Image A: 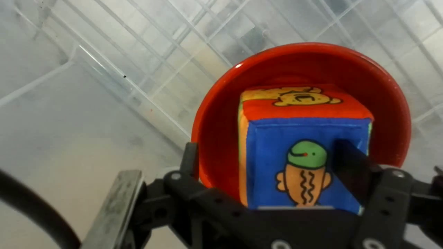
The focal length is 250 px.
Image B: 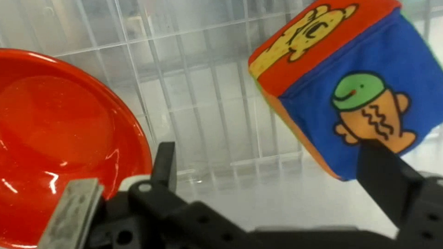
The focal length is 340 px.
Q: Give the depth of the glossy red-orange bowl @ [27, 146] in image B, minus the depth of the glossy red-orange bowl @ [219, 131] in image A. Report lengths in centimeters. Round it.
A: 6
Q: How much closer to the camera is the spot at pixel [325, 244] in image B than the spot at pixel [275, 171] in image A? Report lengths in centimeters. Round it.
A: 6
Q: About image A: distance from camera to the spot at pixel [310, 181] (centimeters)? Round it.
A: 16
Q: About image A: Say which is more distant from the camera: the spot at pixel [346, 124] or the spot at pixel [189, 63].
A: spot at pixel [189, 63]
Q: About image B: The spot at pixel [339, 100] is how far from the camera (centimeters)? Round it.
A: 16
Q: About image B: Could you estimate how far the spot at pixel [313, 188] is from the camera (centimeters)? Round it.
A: 31
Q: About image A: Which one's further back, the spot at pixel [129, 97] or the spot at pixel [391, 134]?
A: spot at pixel [129, 97]
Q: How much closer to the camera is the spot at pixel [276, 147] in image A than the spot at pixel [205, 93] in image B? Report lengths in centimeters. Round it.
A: 11
